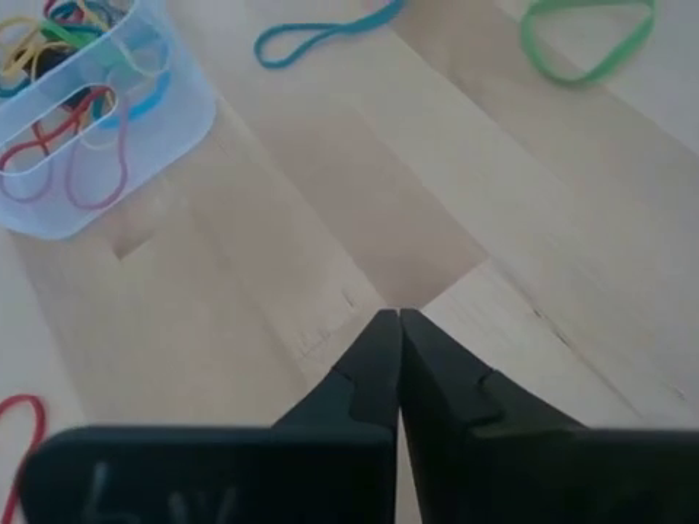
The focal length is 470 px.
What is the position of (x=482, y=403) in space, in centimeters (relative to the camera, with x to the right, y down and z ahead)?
(1.8, 1.9, 6.5)

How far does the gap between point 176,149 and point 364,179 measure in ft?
0.351

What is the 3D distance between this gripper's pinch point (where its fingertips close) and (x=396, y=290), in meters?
0.097

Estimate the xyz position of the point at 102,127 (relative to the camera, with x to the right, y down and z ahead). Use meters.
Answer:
(-0.109, -0.060, 0.210)

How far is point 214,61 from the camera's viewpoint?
0.275 meters

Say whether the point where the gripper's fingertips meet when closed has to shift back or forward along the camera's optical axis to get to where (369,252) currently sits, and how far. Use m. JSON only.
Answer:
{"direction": "forward", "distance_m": 0.105}

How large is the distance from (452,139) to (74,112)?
0.207m

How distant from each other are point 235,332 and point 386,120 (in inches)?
4.96

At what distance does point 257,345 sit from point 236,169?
0.093 metres

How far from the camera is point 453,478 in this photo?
0.066 m

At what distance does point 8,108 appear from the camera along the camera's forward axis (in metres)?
0.178

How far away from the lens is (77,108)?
264mm

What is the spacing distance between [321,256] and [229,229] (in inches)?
1.99

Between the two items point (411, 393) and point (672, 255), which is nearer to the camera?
point (411, 393)

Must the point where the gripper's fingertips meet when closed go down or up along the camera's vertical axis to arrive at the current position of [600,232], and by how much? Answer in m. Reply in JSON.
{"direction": "up", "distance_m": 0.031}

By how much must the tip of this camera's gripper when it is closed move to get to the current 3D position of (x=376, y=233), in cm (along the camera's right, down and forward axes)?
(0.1, -3.1, 10.7)

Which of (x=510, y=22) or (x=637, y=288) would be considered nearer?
(x=637, y=288)

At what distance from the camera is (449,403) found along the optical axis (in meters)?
0.067

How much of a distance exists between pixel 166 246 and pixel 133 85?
0.252ft

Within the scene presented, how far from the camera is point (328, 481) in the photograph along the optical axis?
0.114ft

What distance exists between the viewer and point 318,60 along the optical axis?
0.849 feet

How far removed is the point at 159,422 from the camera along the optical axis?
0.682 feet

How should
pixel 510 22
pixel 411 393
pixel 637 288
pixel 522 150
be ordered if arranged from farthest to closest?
pixel 510 22, pixel 522 150, pixel 637 288, pixel 411 393

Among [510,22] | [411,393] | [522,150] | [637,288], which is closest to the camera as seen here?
[411,393]

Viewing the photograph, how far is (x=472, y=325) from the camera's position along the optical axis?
7.62 inches

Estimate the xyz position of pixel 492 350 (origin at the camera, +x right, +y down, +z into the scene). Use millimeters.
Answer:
(57, 35, 189)

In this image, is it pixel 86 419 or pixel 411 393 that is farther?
pixel 86 419
